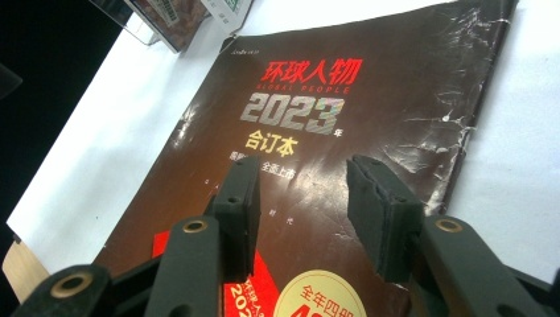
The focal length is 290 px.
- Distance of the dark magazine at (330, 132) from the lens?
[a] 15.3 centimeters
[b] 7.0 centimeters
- [a]
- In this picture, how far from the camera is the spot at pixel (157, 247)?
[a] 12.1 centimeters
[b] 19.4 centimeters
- [b]
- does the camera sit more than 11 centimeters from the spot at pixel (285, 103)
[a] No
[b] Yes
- [b]
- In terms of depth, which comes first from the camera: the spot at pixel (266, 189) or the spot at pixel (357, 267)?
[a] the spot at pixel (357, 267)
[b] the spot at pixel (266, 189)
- [a]
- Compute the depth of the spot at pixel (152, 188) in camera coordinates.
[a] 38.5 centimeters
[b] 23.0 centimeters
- [b]
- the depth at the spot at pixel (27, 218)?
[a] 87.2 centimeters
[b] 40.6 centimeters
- [b]
